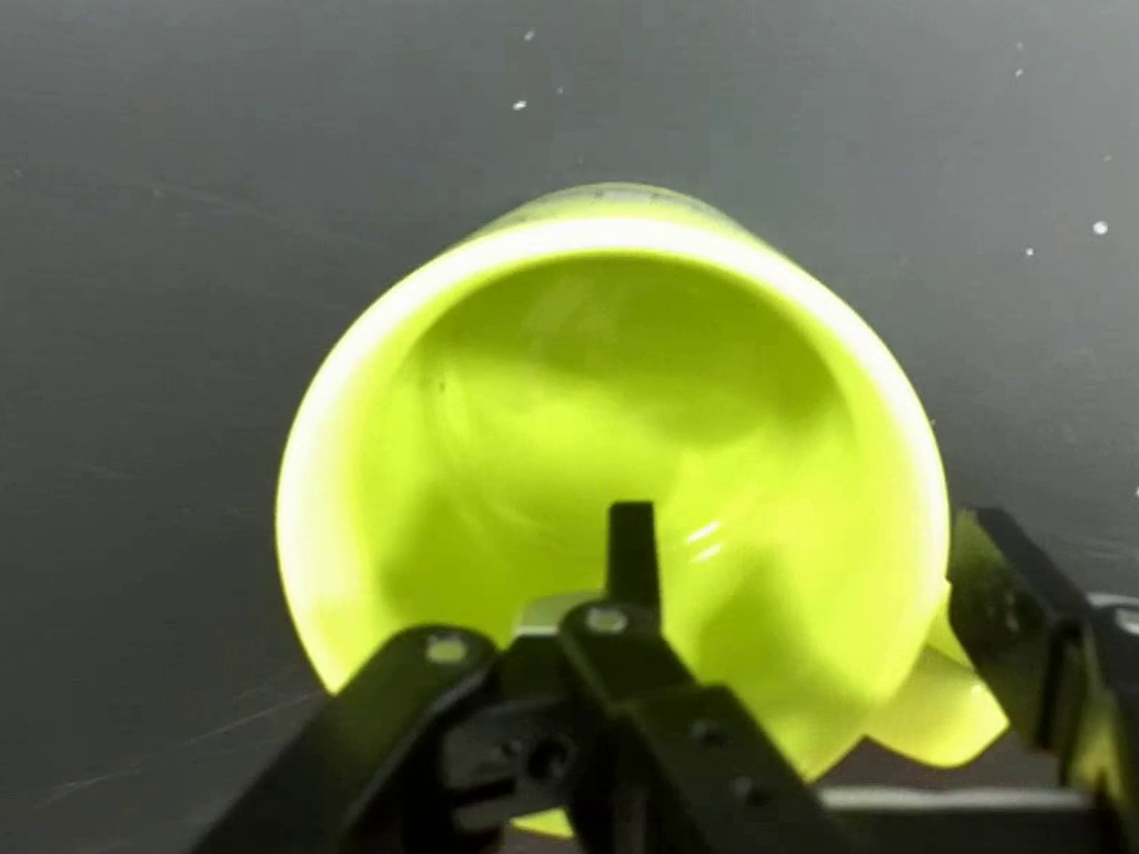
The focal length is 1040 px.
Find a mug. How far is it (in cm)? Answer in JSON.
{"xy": [621, 364], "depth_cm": 21.7}
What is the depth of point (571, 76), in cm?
20.5
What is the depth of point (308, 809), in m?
0.092
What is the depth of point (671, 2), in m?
0.201
